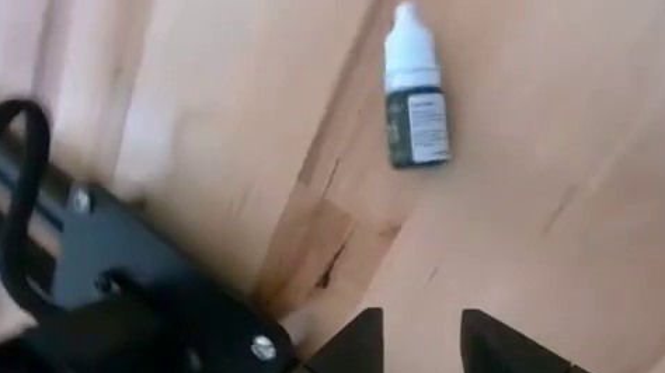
- the bottle at (417, 87) depth along approach from fingertips (cm): 5.9
- TCP vertical move in camera frame for the bottle at (417, 87): up
